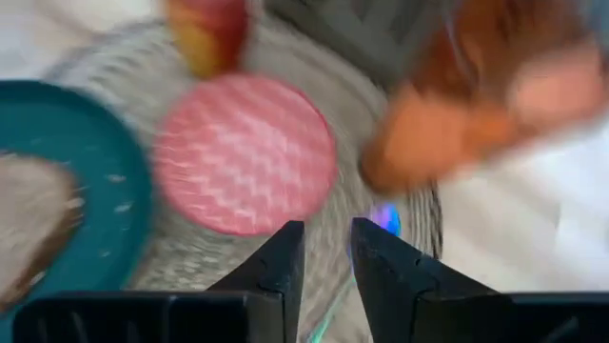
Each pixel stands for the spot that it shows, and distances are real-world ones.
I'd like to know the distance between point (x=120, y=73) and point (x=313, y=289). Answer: About 25.0 cm apart.
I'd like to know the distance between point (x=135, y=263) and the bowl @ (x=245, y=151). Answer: About 11.0 cm apart.
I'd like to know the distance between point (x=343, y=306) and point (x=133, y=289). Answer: About 15.4 cm apart.
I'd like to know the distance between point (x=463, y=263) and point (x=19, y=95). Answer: About 38.9 cm apart.
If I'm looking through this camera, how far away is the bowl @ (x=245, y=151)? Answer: The depth is 20.7 cm.
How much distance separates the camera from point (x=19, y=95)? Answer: That's 23.6 cm.
